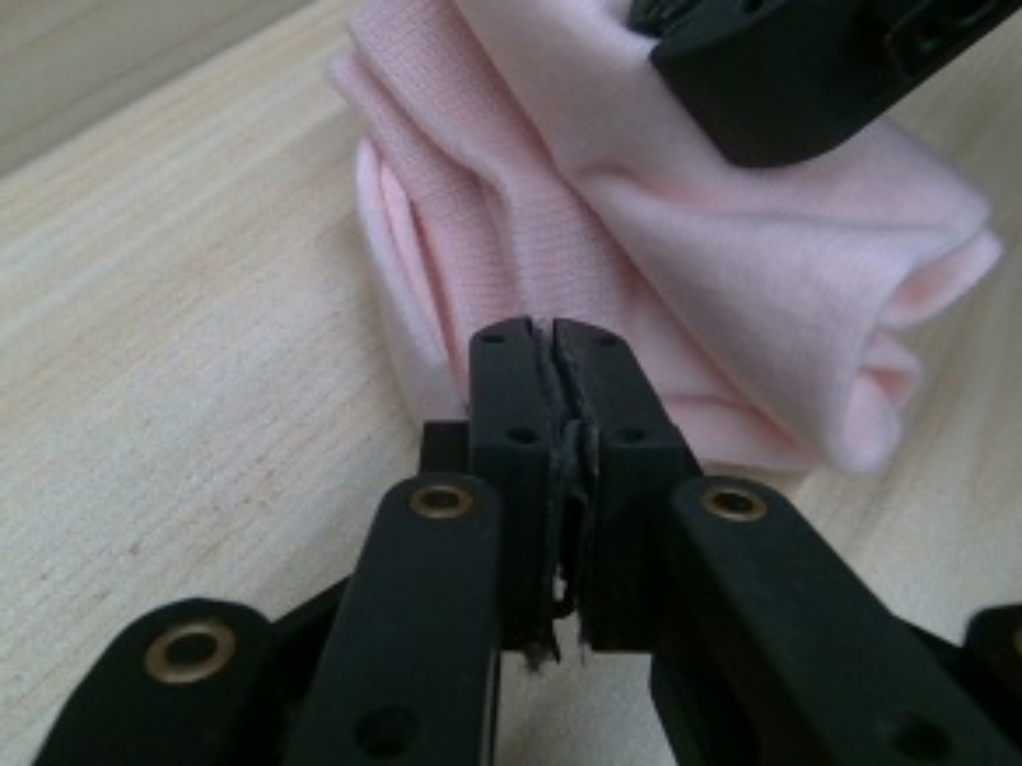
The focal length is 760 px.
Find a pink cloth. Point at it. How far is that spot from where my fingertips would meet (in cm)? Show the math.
Where the fingertips would meet: at (540, 397), depth ≈ 11.4 cm
Pink cloth: at (554, 204), depth ≈ 9.4 cm
Forward = object depth - fingertip depth = 9.4 - 11.4 = -2.0 cm
Right of the fingertips ≈ 0.0 cm
Down from the fingertips ≈ -2.5 cm
Straight-line distance = sqrt(forward^2 + right^2 + down^2) = sqrt((-2.0)^2 + 0.0^2 + (-2.5)^2) = 3.2 cm
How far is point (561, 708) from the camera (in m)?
0.097
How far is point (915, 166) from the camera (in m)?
0.087
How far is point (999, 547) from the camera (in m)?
0.117
